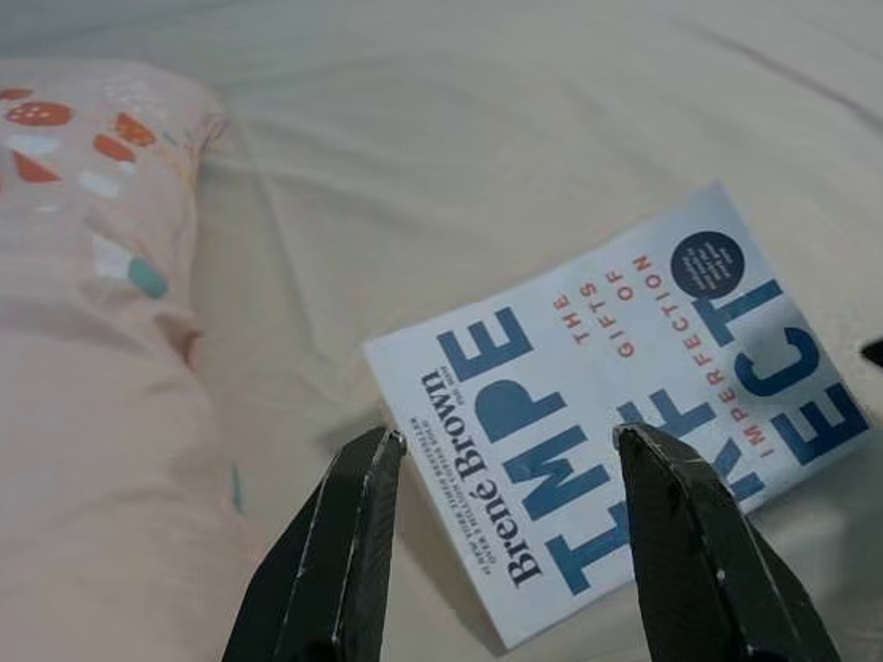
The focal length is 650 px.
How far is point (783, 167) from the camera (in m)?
0.46
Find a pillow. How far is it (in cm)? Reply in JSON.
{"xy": [101, 555], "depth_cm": 21.4}
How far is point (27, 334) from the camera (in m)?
0.26
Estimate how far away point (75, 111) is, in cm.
40.6
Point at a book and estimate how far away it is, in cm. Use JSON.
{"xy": [671, 330], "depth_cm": 31.6}
